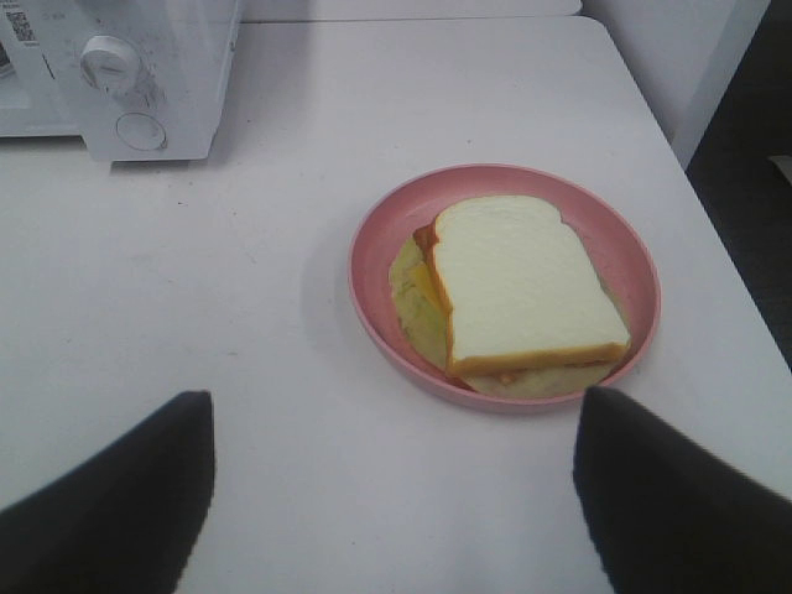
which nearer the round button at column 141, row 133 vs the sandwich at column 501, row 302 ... sandwich
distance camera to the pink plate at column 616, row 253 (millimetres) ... 451
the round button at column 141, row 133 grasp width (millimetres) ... 35
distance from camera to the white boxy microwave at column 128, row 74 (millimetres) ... 429
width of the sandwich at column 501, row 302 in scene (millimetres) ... 125
